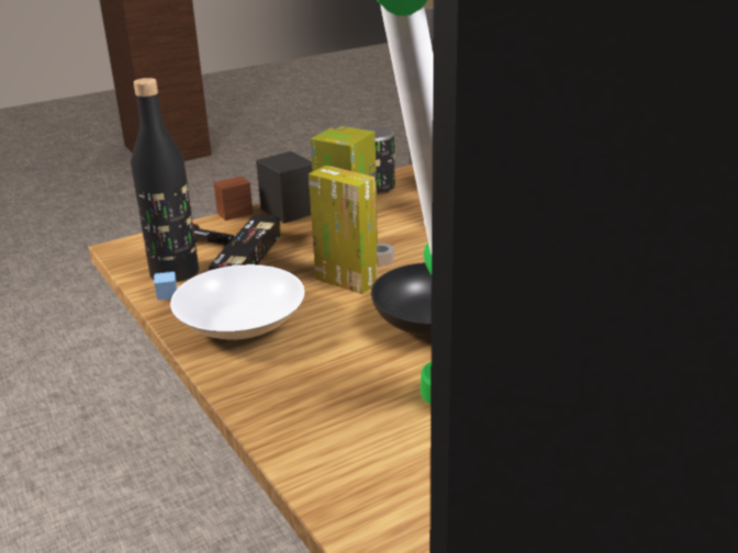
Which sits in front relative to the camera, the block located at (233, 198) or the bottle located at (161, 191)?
the bottle
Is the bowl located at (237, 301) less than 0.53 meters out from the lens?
no
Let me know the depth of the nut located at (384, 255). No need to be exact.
approximately 1.3 meters
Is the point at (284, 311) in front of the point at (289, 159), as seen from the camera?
yes
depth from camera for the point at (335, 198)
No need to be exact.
approximately 1.2 meters
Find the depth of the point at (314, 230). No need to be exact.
approximately 1.3 meters
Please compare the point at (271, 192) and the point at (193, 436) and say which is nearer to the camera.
the point at (271, 192)
